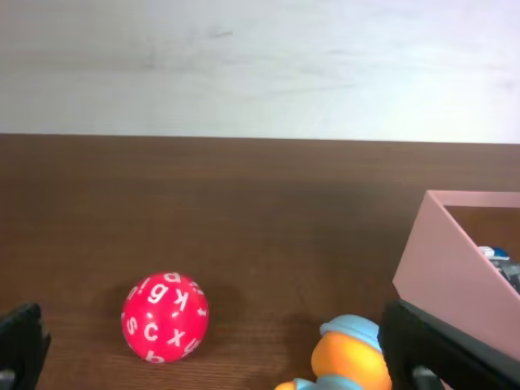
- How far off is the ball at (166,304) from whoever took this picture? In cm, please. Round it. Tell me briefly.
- The depth of the ball at (166,304) is 24 cm.
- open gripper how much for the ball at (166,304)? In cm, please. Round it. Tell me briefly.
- The breadth of the ball at (166,304) is about 6 cm.
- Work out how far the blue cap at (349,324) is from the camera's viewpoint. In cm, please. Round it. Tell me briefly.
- The estimated depth of the blue cap at (349,324) from the camera is 24 cm.
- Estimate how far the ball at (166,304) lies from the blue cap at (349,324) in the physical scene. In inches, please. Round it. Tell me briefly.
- The distance separating the blue cap at (349,324) and the ball at (166,304) is roughly 5 in.
